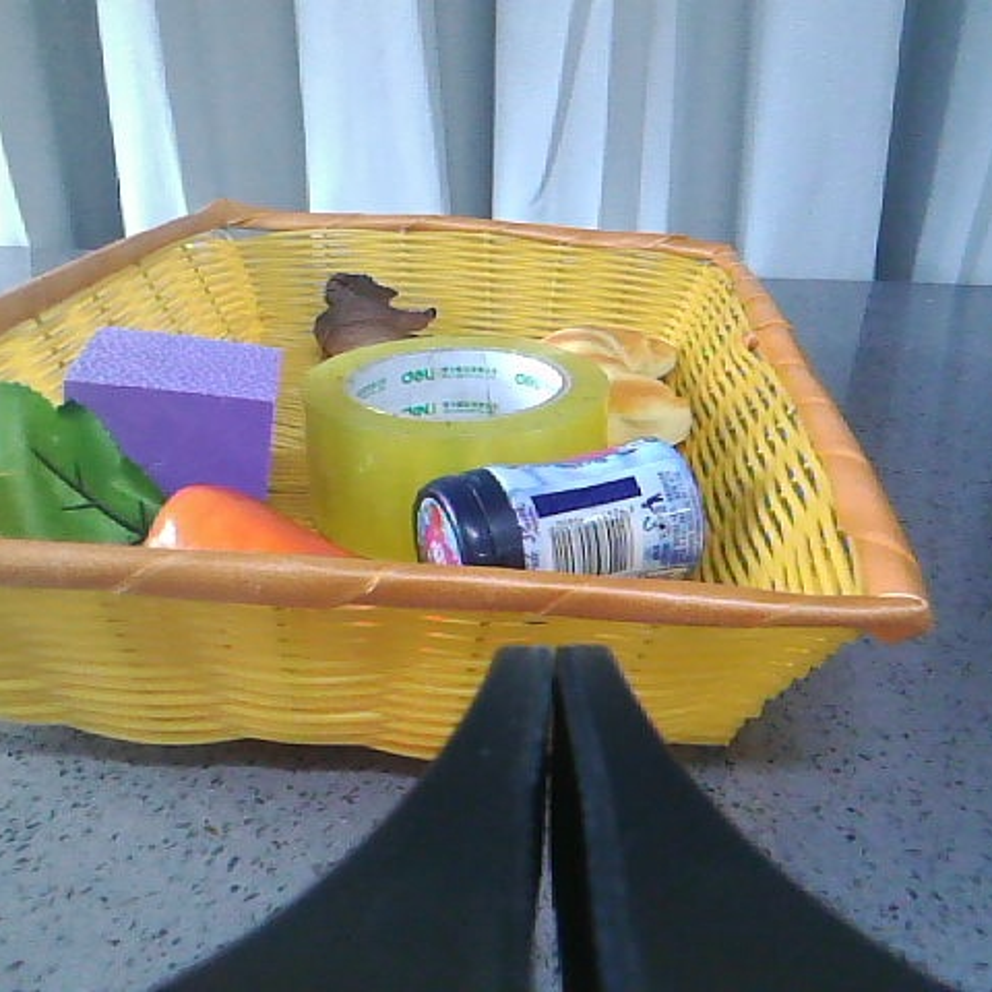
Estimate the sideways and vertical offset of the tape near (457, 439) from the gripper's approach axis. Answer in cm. Left by 3.5 cm, down by 3.4 cm
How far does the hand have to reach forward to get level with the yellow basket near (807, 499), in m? 0.179 m
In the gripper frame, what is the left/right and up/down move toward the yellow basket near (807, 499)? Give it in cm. Right by 7.0 cm, down by 4.1 cm
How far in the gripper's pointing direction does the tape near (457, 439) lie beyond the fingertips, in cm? 21.1 cm
